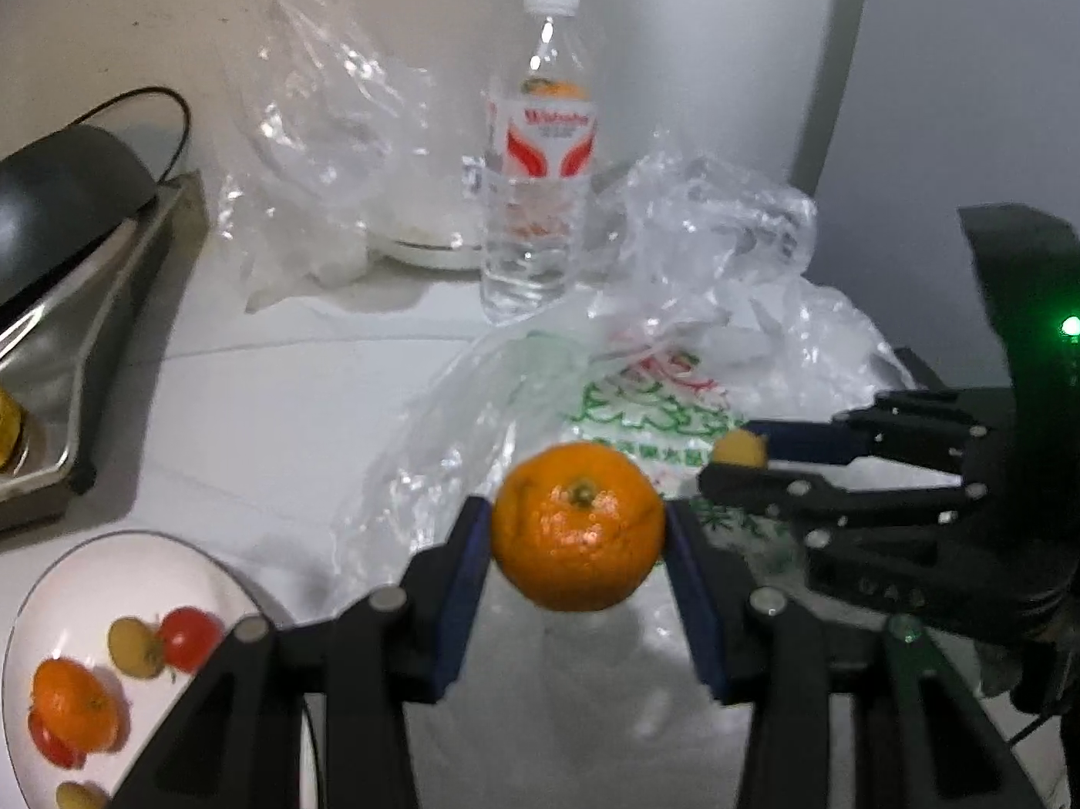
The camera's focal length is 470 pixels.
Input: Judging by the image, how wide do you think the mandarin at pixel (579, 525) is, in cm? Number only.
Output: 4.2
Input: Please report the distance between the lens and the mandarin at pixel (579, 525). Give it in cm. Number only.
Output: 10.2
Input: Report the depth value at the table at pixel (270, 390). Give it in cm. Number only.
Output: 24.7
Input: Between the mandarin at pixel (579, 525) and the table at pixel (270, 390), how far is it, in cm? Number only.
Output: 23.8
